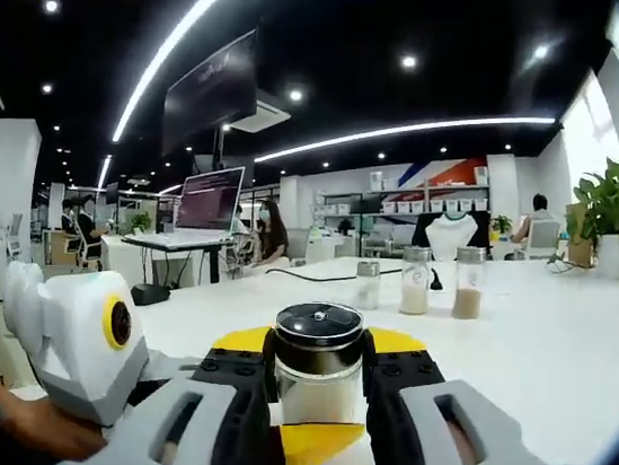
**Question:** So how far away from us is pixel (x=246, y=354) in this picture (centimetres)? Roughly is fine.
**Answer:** 8 centimetres, roughly.

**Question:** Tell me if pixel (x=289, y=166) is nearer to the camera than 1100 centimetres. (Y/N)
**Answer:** Y

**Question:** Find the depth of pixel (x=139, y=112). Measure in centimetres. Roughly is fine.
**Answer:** About 282 centimetres.

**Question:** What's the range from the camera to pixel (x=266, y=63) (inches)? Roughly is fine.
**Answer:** I'd estimate 92 inches.

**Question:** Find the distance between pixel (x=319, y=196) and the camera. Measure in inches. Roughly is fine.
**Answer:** It's roughly 230 inches from the lens.

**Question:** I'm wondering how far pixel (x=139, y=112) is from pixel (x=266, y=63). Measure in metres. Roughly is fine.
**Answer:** They're about 2.37 metres apart.

